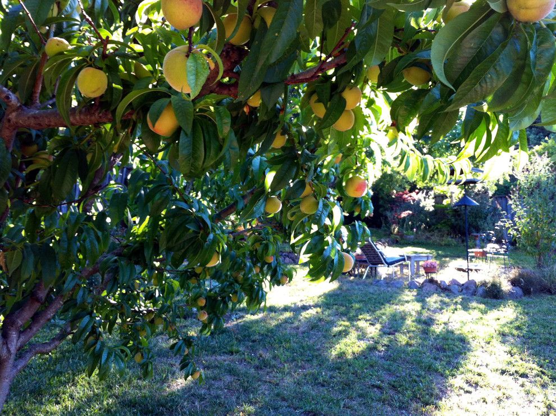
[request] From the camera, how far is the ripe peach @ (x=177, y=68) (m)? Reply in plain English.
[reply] The depth is 0.869 meters.
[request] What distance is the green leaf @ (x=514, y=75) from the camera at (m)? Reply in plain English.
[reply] Depth: 0.829 meters.
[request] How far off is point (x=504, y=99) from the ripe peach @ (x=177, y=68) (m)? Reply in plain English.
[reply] Around 0.450 meters.
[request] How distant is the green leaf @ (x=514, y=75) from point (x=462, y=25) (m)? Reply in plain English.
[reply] Roughly 0.097 meters in a straight line.
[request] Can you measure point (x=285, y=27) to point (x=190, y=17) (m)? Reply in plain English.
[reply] ~0.135 meters
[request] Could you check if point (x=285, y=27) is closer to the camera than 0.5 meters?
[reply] Nope
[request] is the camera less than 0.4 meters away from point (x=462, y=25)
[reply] Nope
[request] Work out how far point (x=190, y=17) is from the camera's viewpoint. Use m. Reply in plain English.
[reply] The depth is 0.860 meters.
